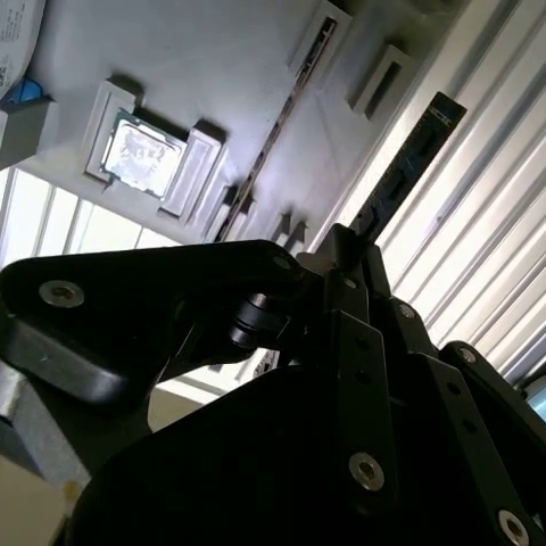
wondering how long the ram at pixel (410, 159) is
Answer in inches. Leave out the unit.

2.0

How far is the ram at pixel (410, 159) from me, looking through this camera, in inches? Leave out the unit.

5.3

